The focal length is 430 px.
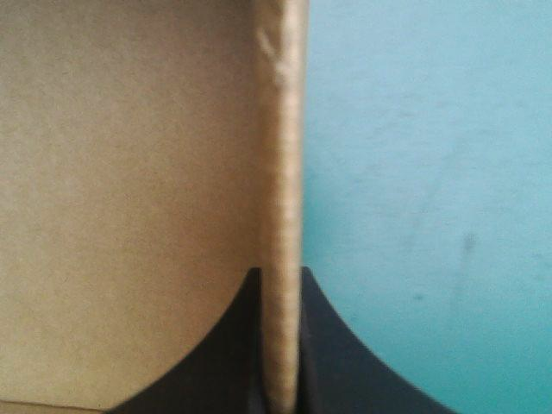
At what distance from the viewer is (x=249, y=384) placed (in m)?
0.067

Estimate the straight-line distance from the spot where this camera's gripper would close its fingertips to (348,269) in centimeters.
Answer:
11.5

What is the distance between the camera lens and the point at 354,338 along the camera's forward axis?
0.274 feet

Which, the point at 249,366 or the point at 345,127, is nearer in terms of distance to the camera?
the point at 249,366

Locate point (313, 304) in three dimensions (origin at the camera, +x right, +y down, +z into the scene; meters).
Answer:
(0.009, 0.026, 0.097)

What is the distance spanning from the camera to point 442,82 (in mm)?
218

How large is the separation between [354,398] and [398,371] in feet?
0.637

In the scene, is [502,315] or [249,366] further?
[502,315]

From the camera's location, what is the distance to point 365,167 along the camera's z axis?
0.733ft

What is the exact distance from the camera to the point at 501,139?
222 mm

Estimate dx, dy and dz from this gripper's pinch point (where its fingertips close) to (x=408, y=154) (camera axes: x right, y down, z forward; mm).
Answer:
(68, -49, 100)

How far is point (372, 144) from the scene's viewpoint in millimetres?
222

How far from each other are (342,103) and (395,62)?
1.30 inches

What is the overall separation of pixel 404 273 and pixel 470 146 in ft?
0.247

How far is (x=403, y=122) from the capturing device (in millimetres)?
221

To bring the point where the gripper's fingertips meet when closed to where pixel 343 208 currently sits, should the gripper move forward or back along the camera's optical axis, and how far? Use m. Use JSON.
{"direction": "forward", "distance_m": 0.104}

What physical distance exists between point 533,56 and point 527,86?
0.015 metres

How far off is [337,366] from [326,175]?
0.511ft

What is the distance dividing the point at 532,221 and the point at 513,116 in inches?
2.22

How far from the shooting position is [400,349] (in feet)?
0.770

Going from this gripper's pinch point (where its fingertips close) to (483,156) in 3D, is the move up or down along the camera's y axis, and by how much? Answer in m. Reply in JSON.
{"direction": "up", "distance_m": 0.048}

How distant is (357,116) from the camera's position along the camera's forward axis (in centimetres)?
22.0

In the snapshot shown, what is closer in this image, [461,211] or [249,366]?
[249,366]

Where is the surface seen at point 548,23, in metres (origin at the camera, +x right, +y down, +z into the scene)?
(0.137, -0.082, 0.215)

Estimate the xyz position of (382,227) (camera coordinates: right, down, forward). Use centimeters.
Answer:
(5.7, 2.1, 22.7)
